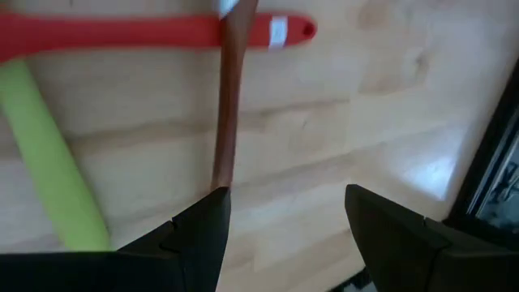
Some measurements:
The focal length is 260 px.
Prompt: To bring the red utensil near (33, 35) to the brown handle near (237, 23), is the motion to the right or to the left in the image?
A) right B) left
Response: A)

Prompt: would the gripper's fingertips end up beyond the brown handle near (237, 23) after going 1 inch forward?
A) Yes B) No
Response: B)

